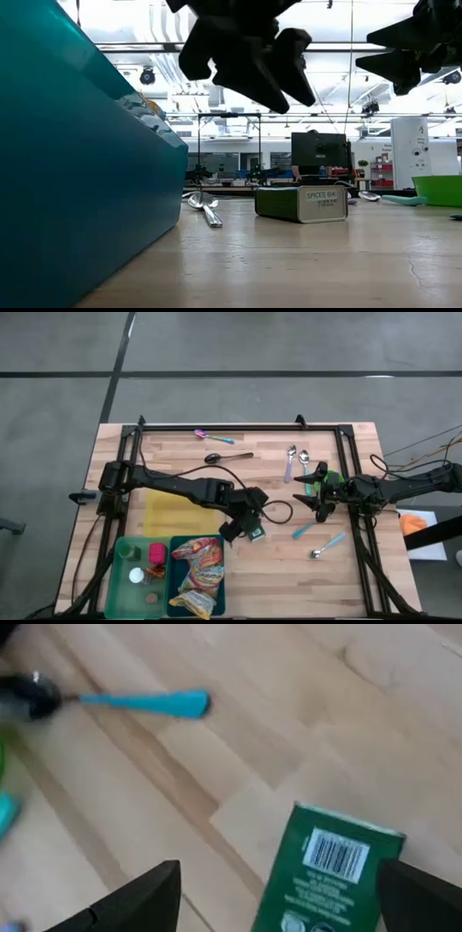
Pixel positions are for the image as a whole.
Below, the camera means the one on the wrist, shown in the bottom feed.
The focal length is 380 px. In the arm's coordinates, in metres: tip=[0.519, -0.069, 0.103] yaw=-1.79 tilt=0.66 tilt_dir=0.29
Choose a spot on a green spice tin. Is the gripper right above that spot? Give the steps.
Green spice tin: at (327, 895)
Where the gripper would land: (326, 881)
Error right in the image ≈ -0.001 m
Error up in the image ≈ -0.006 m
Image right, in the arm's axes = (cos(yaw), sin(yaw)) = (cos(-1.79), sin(-1.79)) = (-0.217, -0.976)
Image up, in the arm's axes = (-sin(yaw), cos(yaw)) = (0.976, -0.217)
Move = error right · image right + error up · image up = -0.001 · (-0.217, -0.976) + (-0.006) · (0.976, -0.217) = (-0.006, 0.002) m
Target = tip + move = (0.519, -0.069) + (-0.006, 0.002) = (0.513, -0.067) m
Length of the move = √((-0.006)² + 0.002²) = 0.006 m
Lined up (within 0.02 m)? 0.006 < 0.02, so yes
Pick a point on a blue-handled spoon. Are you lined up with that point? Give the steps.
Blue-handled spoon: at (102, 700)
Where the gripper would land: (326, 881)
Error right in the image ≈ -0.172 m
Error up in the image ≈ 0.142 m
Image right, in the arm's axes = (cos(yaw), sin(yaw)) = (cos(-1.79), sin(-1.79)) = (-0.217, -0.976)
Image up, in the arm's axes = (-sin(yaw), cos(yaw)) = (0.976, -0.217)
Move = error right · image right + error up · image up = -0.172 · (-0.217, -0.976) + 0.142 · (0.976, -0.217) = (0.176, 0.137) m
Target = tip + move = (0.519, -0.069) + (0.176, 0.137) = (0.695, 0.068) m
Length of the move = √(0.176² + 0.137²) = 0.223 m
Lined up (within 0.02 m)? 0.223 ≥ 0.02, so no
